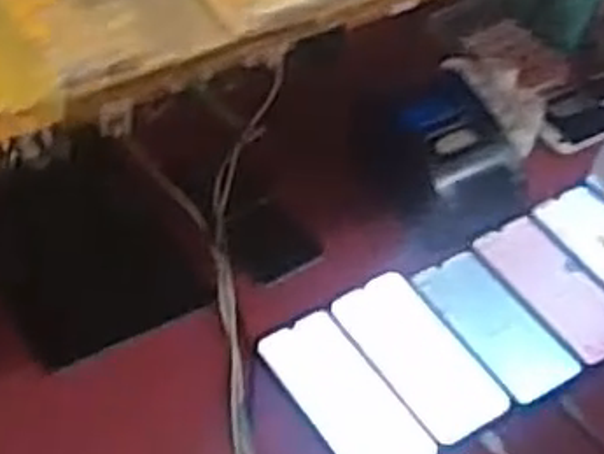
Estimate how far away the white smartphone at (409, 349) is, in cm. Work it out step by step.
Edge pixels: (358, 288), (480, 431)
Physical size across the line of sight ≈ 16.0 cm
Size in pixels = √((480 - 358)² + (431 - 288)²) = 188 px
Focal length ≈ 1070 px
Distance = focal length · physical size / size in pixels = 1070 · 16.0 / 188 = 91.1 cm
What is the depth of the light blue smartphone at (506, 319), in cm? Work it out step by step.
Edge pixels: (442, 263), (554, 393)
Physical size across the line of sight ≈ 15.0 cm
Size in pixels = √((554 - 442)² + (393 - 263)²) = 172 px
Distance = focal length · physical size / size in pixels = 1070 · 15.0 / 172 = 93.3 cm
